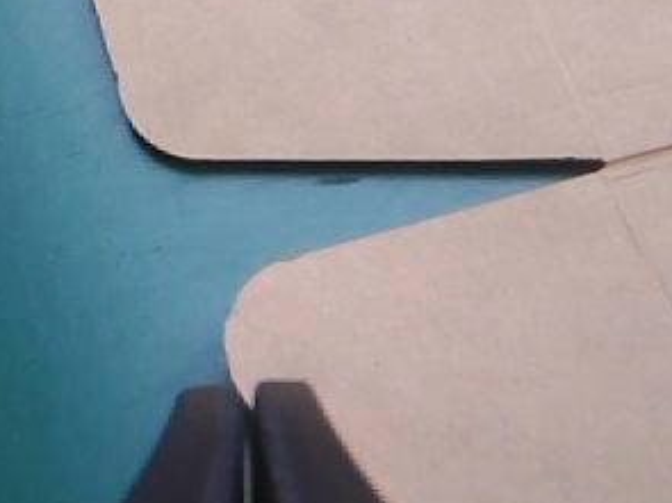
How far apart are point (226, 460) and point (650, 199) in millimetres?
172

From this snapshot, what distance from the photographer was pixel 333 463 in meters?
0.099

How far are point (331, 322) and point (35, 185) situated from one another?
0.238ft

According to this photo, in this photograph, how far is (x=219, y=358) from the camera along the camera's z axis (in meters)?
0.234

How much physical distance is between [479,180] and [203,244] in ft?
0.203

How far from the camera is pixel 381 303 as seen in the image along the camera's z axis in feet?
0.786

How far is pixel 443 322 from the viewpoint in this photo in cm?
23.9

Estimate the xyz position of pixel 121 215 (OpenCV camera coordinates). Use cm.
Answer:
(-4.7, -0.8, 24.5)

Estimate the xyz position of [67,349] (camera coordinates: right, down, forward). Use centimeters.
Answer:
(-5.6, 2.1, 23.4)

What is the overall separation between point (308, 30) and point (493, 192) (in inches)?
2.26

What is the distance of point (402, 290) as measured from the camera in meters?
0.241

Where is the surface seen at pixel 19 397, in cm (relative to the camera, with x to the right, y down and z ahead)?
(-6.5, 3.0, 23.0)

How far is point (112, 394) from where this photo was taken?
0.231 m

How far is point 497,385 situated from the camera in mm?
234

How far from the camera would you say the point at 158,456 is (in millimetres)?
99

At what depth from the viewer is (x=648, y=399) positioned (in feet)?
0.770

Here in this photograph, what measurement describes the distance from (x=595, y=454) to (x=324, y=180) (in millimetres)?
78

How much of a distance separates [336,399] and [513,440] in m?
0.036
